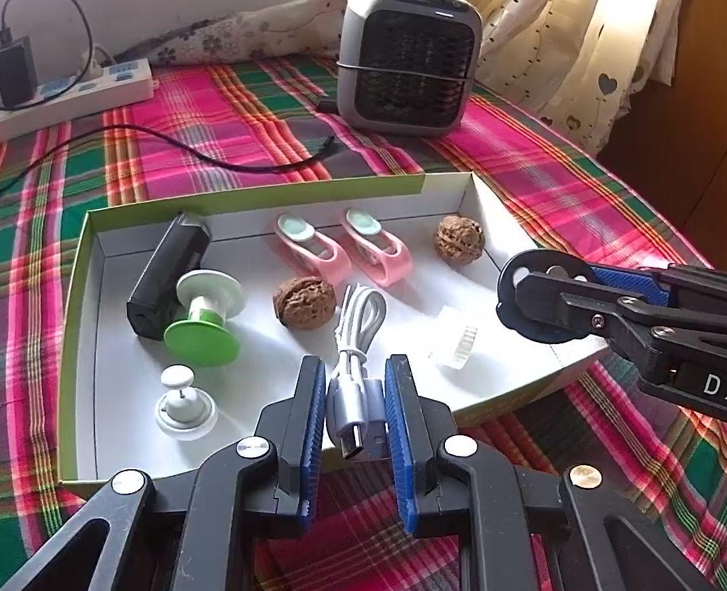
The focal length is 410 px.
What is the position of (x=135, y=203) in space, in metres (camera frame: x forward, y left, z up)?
(0.189, 0.121, 0.047)

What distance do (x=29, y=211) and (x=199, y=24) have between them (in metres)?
0.330

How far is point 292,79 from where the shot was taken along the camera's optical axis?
0.412 meters

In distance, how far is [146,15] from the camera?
0.365 meters

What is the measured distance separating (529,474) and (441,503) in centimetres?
2.1

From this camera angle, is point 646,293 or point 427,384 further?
point 427,384

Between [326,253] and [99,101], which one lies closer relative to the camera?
[326,253]

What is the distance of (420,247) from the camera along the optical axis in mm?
251

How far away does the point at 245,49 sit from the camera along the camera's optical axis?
0.416m

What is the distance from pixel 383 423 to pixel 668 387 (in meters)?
0.082

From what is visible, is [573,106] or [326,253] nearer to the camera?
[326,253]

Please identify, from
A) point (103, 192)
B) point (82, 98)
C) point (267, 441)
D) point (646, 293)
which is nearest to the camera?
point (267, 441)

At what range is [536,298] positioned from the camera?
0.151m

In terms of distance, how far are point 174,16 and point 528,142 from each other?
0.456m

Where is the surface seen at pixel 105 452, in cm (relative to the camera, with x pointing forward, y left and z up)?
(13.9, 10.7, -6.8)

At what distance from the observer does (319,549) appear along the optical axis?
13.7 centimetres

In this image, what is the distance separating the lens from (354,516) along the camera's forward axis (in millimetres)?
148

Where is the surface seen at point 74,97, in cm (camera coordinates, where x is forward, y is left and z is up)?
(29.2, 28.2, 18.7)

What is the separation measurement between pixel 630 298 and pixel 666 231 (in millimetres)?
319

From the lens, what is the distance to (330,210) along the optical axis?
0.786 feet

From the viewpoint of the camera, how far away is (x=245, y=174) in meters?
0.275

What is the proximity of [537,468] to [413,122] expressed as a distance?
285mm

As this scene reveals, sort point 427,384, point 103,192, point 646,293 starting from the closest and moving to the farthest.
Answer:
point 646,293 < point 427,384 < point 103,192
